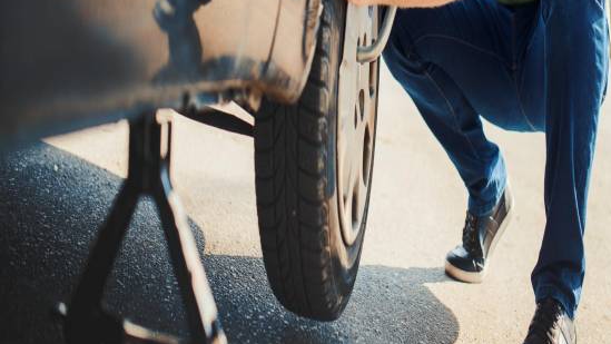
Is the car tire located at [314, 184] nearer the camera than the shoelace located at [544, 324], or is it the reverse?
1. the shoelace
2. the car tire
2

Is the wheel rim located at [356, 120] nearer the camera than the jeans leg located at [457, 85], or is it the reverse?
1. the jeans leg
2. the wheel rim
2

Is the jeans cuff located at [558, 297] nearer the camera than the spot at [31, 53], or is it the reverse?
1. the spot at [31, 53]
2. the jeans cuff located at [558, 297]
1

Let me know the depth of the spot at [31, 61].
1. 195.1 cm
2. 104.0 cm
2

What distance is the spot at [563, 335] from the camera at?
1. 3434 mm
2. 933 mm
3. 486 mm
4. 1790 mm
4

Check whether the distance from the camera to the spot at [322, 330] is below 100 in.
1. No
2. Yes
2

